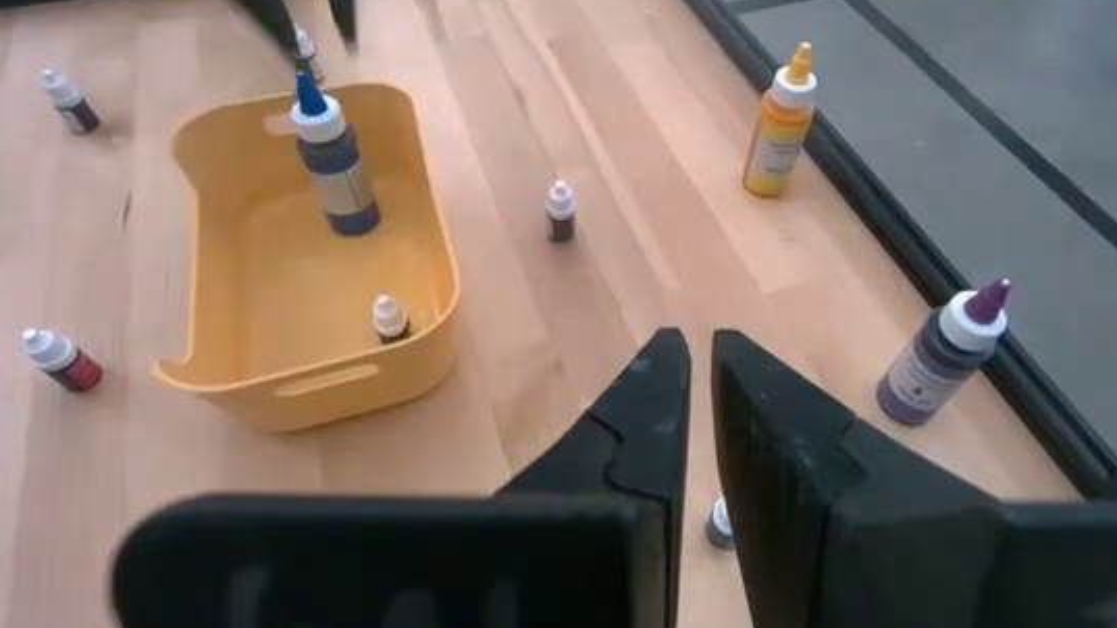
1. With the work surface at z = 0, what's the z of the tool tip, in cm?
approximately 26.0 cm
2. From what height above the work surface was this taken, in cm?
approximately 35.7 cm
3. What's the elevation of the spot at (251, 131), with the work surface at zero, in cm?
approximately 6.4 cm
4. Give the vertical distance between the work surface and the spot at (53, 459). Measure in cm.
approximately 0.0 cm
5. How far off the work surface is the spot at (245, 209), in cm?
approximately 1.6 cm
